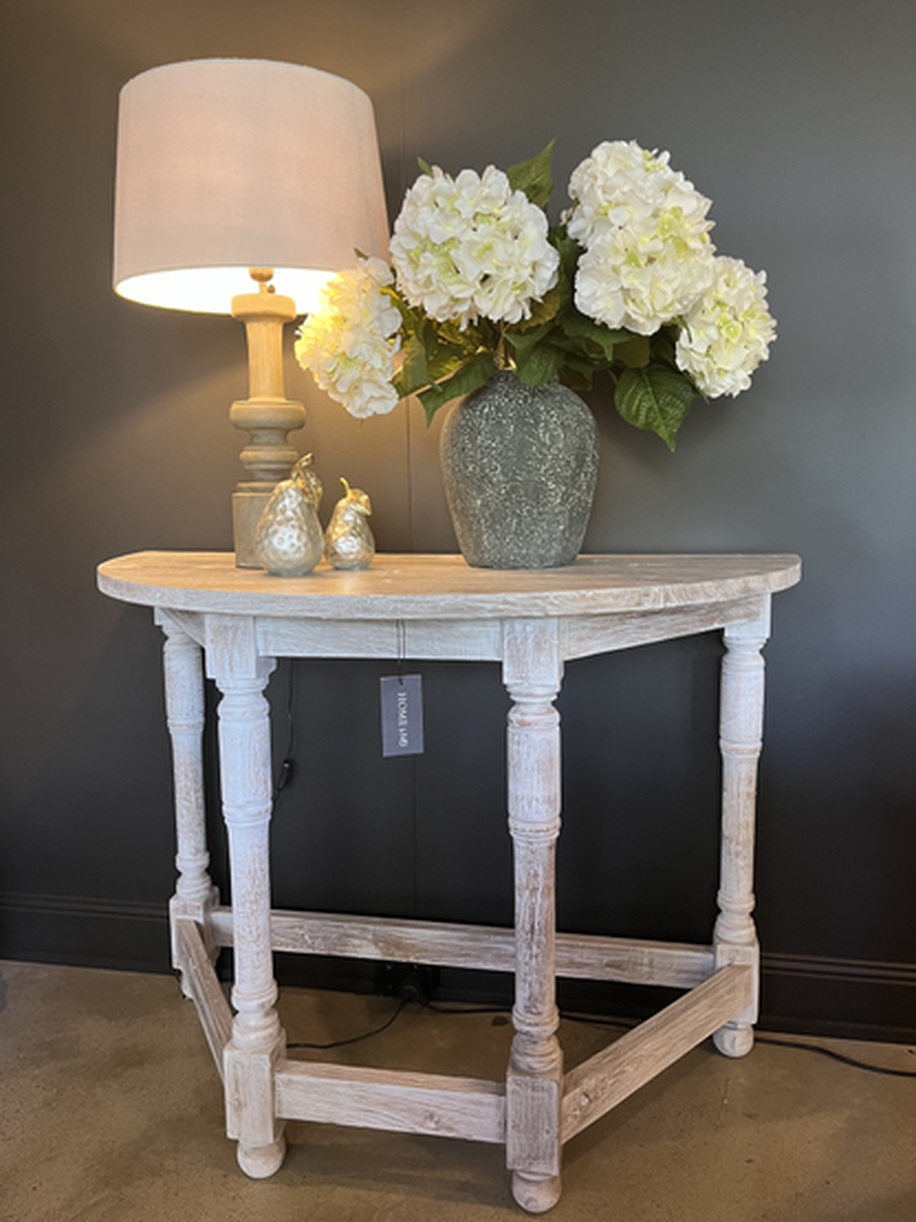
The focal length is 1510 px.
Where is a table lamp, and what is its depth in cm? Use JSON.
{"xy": [247, 219], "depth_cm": 203.1}
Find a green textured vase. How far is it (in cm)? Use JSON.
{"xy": [520, 474], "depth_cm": 208.5}
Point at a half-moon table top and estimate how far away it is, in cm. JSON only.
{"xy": [443, 586], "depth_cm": 190.1}
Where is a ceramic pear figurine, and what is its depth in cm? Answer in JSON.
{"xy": [291, 525], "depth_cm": 203.9}
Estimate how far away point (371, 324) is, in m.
2.027
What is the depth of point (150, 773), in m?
2.704
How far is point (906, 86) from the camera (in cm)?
226.5
